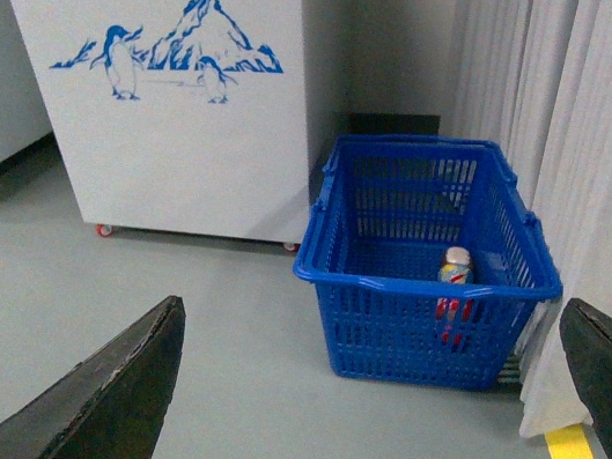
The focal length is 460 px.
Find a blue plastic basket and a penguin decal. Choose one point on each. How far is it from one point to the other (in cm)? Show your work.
Blue plastic basket: pixel (404, 199), depth: about 92.7 cm
Penguin decal: pixel (118, 60), depth: about 76.0 cm
Difference across the image: about 54.9 cm
Depth difference = 92.7 - 76.0 = 16.7 cm
Straight-line distance = sqrt(difference across the image^2 + depth difference^2) = sqrt(54.9^2 + 16.7^2) = 57.4 cm
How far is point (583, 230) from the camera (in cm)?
49.1
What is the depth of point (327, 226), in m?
0.713
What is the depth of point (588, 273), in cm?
49.2
